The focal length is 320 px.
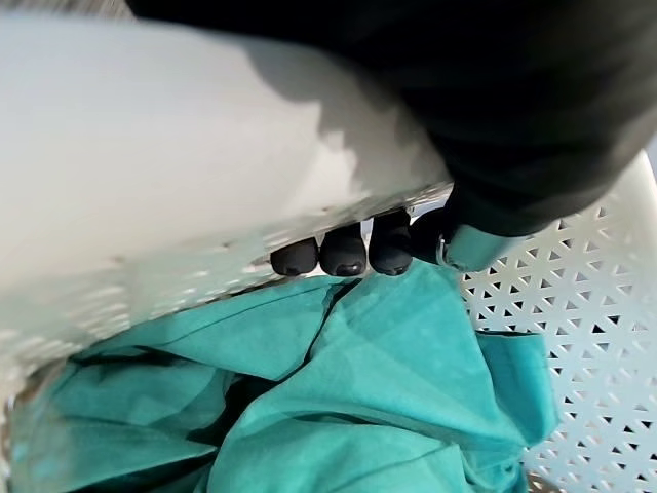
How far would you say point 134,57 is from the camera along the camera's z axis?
0.038m

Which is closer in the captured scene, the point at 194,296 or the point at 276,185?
the point at 276,185

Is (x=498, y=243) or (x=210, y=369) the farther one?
(x=210, y=369)

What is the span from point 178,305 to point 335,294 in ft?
0.258

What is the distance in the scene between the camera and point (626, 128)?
0.048 m

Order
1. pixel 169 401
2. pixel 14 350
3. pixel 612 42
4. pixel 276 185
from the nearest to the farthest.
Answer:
pixel 612 42 → pixel 276 185 → pixel 14 350 → pixel 169 401

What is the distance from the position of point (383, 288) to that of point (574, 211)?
0.379ft

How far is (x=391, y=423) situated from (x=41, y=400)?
0.472ft

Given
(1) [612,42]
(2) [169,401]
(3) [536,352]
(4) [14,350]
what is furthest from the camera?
(3) [536,352]

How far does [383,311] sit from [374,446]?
0.063 meters

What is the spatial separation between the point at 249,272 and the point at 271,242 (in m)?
0.036

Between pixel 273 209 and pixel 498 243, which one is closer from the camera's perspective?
pixel 273 209

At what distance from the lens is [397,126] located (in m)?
0.063

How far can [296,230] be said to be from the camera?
80 mm

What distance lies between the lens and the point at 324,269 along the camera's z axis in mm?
111

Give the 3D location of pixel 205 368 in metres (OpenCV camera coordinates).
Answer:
(-0.053, 0.042, 0.132)

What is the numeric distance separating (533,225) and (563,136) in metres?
0.033

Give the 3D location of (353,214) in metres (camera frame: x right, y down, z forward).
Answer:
(0.005, -0.014, 0.086)

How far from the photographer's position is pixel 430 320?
179mm

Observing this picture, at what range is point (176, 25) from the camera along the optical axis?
0.147ft

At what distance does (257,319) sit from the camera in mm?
139

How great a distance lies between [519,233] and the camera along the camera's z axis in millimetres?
83

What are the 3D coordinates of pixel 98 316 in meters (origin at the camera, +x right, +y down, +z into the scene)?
(-0.066, 0.014, 0.090)
